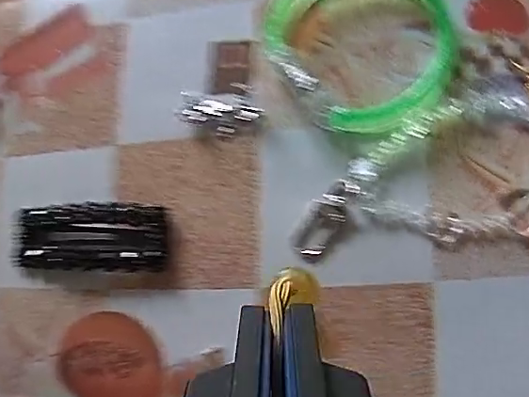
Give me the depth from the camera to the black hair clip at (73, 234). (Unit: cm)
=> 23.9 cm.
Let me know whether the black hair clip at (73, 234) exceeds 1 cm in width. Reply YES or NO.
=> YES.
